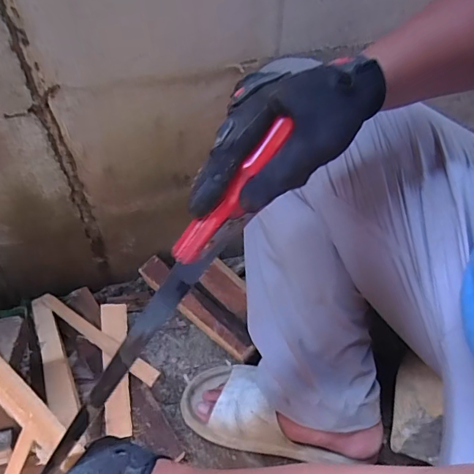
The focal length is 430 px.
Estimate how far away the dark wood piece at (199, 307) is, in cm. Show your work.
Endpoints: (147, 261), (254, 353)
Actual size ≈ 23.4 cm
Size in the image = √((254 - 147)² + (353 - 261)²) = 141 px
Distance = focal length · actual size / size in the image = 430 · 23.4 / 141 = 71.4 cm
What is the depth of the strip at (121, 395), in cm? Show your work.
Endpoints: (112, 303), (119, 437)
Actual size ≈ 20.8 cm
Size in the image = √((119 - 112)² + (437 - 303)²) = 134 px
Distance = focal length · actual size / size in the image = 430 · 20.8 / 134 = 66.7 cm
